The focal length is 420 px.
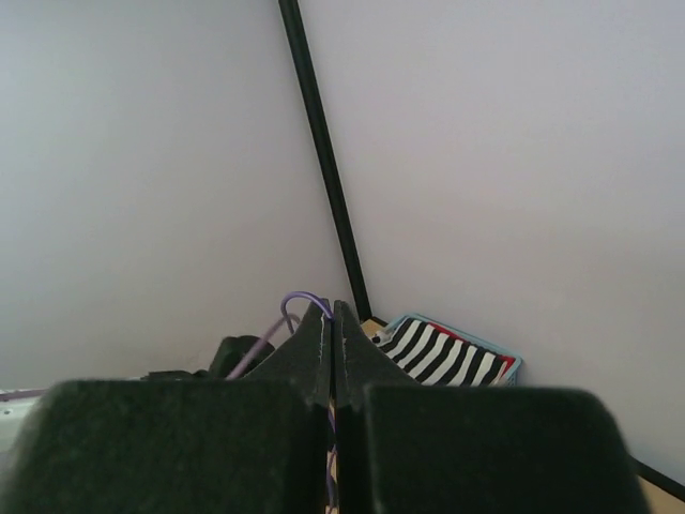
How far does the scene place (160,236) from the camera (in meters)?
0.813

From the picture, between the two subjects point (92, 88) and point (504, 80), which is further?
point (92, 88)

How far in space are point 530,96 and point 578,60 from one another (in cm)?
7.2

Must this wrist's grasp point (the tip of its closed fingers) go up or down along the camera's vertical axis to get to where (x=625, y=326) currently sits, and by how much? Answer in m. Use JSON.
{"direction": "down", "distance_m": 0.079}

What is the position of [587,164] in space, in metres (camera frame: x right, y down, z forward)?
(0.308, -0.120, 0.531)

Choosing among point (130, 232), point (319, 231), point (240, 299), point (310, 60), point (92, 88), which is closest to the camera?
point (92, 88)

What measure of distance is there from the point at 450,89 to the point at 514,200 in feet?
0.649

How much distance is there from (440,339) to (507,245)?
289 mm

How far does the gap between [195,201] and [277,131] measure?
231mm

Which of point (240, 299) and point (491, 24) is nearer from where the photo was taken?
point (491, 24)

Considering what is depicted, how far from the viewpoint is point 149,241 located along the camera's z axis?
31.63 inches

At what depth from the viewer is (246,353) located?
525 millimetres

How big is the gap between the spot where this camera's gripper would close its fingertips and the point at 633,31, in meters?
0.485

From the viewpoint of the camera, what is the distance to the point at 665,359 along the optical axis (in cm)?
57.0

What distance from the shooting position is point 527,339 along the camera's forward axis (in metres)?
0.763

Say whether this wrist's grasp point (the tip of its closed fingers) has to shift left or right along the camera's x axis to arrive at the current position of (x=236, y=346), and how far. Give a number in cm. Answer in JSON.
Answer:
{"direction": "left", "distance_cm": 13.4}

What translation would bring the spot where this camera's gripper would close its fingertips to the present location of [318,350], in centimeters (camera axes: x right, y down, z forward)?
(-0.1, 0.3, -5.4)

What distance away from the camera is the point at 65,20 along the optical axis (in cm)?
63.7

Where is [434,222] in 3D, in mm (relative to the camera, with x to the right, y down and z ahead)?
(170, -70, 811)

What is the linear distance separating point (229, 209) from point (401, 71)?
17.27 inches

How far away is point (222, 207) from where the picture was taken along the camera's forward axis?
870 millimetres

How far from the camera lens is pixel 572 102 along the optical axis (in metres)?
0.510

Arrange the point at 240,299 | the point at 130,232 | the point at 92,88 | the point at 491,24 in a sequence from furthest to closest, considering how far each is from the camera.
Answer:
the point at 240,299 → the point at 130,232 → the point at 92,88 → the point at 491,24

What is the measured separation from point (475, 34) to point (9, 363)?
920 millimetres

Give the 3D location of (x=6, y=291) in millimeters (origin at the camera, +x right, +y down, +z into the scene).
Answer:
(-567, 56, 690)

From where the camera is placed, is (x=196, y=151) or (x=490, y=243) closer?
(x=490, y=243)

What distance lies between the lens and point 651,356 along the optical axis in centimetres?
58.4
